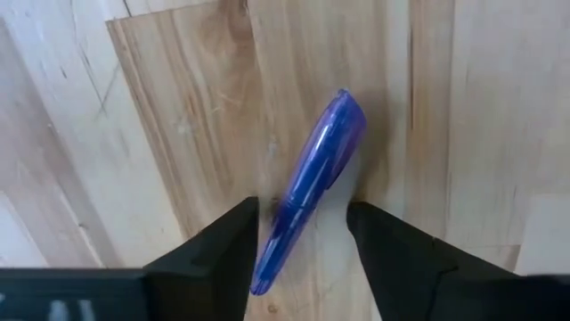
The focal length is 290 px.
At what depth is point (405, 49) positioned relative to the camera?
77mm

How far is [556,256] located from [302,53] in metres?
0.115

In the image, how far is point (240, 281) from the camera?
0.075m

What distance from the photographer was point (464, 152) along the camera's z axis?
3.48 inches

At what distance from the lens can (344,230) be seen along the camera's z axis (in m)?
0.103

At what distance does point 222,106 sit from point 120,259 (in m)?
0.074

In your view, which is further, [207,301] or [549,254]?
[549,254]

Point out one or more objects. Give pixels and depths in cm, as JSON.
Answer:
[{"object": "purple marker", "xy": [306, 193], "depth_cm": 8.8}]

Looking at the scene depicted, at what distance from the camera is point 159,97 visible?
0.087 meters

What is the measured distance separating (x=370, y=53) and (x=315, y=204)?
0.154 feet

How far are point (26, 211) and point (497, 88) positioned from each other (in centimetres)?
15.6

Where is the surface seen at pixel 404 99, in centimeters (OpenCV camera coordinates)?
(3.4, -1.8, 8.3)

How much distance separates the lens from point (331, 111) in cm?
8.1

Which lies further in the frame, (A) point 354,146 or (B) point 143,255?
(B) point 143,255

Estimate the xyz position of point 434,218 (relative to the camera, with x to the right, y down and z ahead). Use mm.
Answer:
(51, 19, 99)

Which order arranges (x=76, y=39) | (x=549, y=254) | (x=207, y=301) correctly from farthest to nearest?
(x=549, y=254) > (x=76, y=39) > (x=207, y=301)

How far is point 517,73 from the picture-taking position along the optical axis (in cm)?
7.8

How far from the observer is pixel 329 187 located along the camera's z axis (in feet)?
0.296
